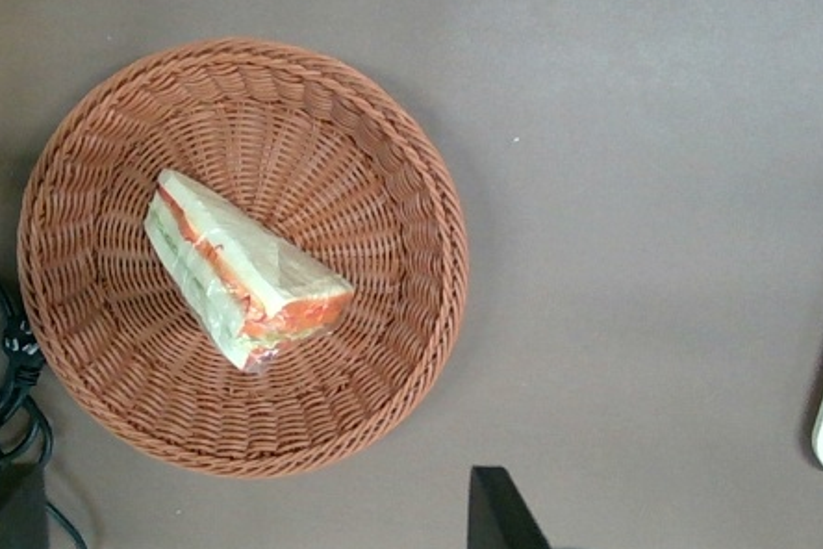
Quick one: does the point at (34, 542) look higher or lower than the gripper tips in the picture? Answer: Lower.
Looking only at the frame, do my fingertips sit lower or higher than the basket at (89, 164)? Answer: Lower.
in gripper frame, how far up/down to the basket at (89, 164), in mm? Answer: 54 millimeters up.
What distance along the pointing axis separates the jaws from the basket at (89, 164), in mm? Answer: 324 millimeters.
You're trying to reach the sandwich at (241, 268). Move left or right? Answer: Left.
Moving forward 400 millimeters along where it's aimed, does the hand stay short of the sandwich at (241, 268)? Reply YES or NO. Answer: NO.
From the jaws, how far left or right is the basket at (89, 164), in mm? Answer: 135 millimeters left.
